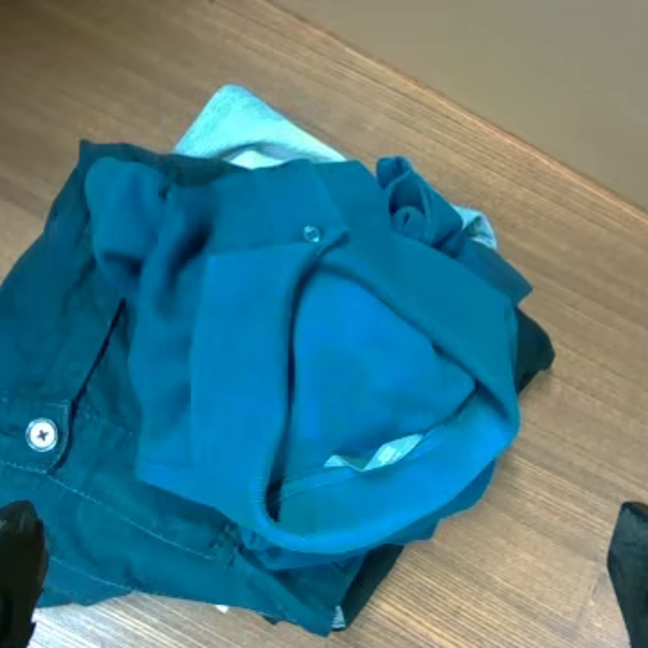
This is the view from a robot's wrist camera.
where's the pale blue cloth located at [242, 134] from the tool tip, lateral vertical and depth
1) left 2.5in, up 0.5in, forward 13.7in
2) right 2.5in, up 0.5in, forward 13.7in
Answer: 1
